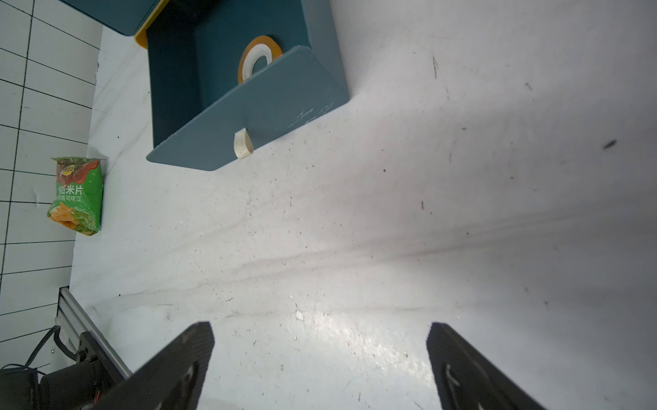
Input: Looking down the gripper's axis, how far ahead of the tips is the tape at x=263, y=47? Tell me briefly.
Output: Around 0.20 meters to go.
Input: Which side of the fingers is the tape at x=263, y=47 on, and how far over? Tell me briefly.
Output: Roughly 0.06 meters to the left.
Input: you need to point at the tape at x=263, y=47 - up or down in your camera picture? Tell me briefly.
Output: Up from the camera's view.
